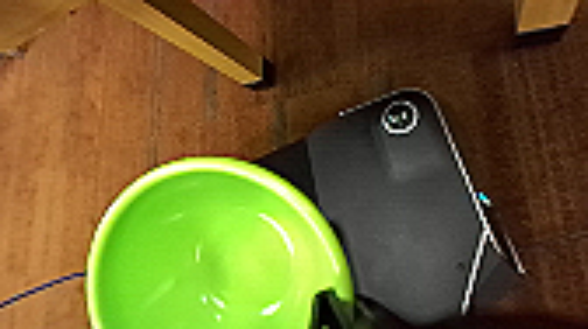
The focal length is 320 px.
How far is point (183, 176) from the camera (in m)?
0.149
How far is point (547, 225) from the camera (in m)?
0.605
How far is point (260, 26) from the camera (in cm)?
105.2
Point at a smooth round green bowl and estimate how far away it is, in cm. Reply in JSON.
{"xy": [218, 257], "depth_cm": 17.0}
